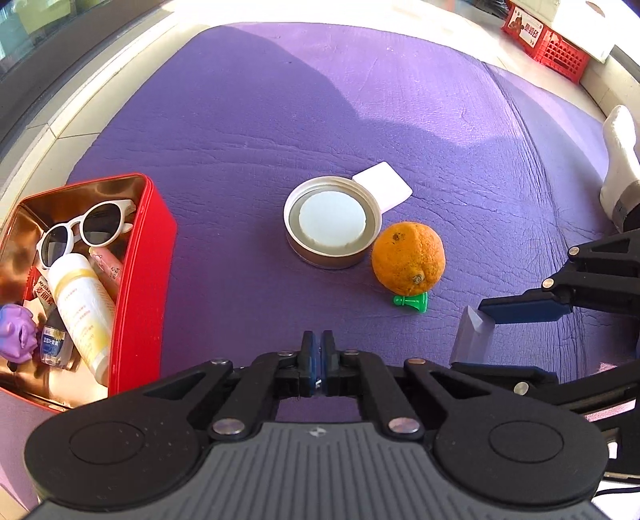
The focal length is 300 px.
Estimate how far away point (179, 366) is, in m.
0.195
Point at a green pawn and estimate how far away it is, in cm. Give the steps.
Pixel: (419, 302)
Endpoints: (393, 302), (427, 302)
Apparent size = 427 - 393 = 34 px
Physical size ≈ 2.6 cm
Distance from the camera = focal length * physical size / apparent size = 300 * 2.6 / 34 = 22.9 cm
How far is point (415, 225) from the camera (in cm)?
19.5
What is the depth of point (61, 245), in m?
0.199
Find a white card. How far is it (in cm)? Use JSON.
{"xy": [381, 179], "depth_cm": 25.8}
